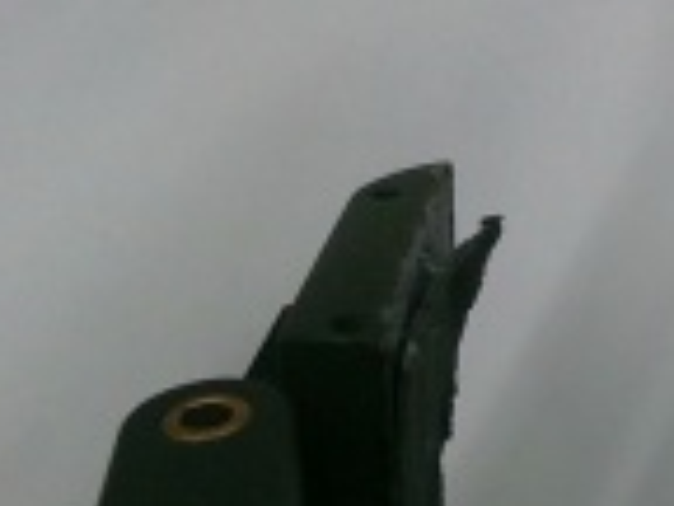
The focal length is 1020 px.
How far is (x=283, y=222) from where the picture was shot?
0.196 metres

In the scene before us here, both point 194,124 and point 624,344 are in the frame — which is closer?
point 624,344

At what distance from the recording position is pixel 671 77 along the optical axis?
19.9cm

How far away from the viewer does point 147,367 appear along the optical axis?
18.7 cm

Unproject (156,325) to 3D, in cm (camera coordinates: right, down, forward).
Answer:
(-3.0, 1.2, 19.0)

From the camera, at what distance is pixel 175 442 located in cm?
7.1

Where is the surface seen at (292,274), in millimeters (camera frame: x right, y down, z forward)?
(-7, 4, 191)

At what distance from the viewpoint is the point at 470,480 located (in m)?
0.170

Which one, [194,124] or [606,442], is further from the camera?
[194,124]

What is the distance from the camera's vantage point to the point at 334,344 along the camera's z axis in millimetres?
75

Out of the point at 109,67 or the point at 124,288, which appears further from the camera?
the point at 109,67

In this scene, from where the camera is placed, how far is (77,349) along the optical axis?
190 millimetres

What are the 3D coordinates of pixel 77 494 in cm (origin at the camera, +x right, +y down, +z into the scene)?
(-4.0, 3.8, 17.9)

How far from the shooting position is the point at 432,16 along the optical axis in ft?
0.696

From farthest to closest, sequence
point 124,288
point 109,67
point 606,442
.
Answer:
point 109,67 > point 124,288 > point 606,442

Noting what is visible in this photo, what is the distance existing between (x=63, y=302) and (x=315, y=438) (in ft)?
0.411

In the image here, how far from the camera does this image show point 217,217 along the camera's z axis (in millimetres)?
198

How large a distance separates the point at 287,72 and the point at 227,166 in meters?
0.024

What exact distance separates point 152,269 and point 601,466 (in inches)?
3.43

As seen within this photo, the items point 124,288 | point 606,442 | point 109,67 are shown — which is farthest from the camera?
point 109,67

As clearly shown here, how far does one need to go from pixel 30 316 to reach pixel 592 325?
98 mm

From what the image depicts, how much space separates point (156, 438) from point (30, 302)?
0.425ft

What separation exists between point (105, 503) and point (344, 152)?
0.139m
